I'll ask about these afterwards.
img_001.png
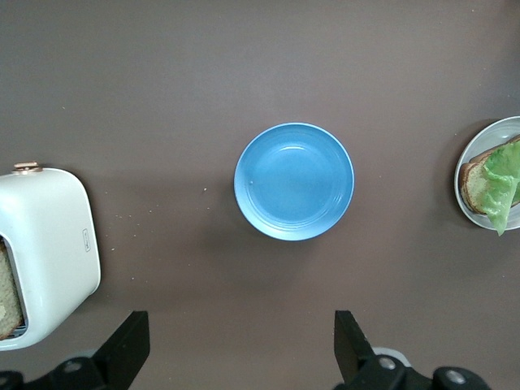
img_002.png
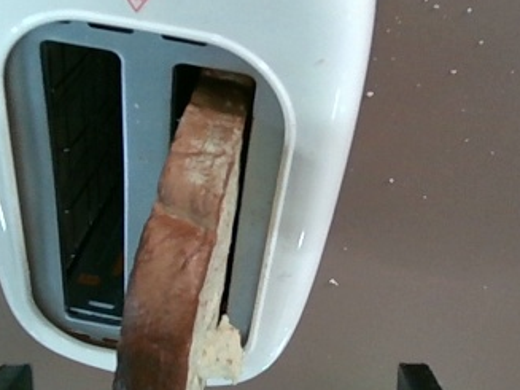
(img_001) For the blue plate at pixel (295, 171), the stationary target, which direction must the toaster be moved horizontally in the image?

right

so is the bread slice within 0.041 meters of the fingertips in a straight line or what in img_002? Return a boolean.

true

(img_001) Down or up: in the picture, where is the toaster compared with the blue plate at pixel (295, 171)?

down

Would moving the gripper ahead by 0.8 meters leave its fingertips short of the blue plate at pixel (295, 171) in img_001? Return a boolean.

false

